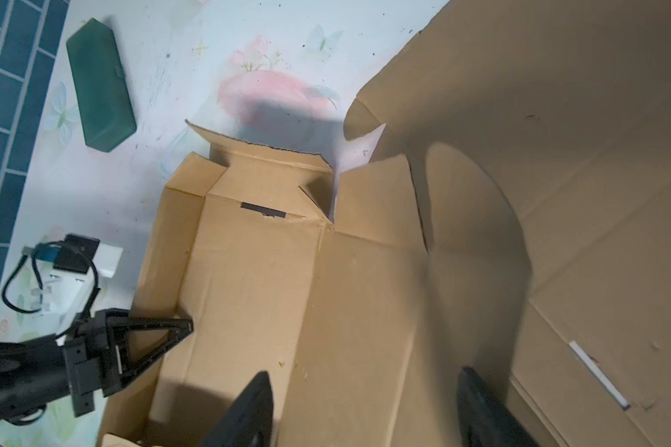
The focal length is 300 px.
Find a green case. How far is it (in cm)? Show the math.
Pixel: (100, 86)
Opposite edges: (88, 20), (113, 149)
Size in the image = √((113 − 88)² + (149 − 20)²) = 131 px
Real size ≈ 20.2 cm
Depth = focal length × real size / size in the image = 300 × 20.2 / 131 = 46.3 cm
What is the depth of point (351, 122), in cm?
34.1
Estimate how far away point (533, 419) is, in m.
0.252
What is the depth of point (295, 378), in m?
0.311
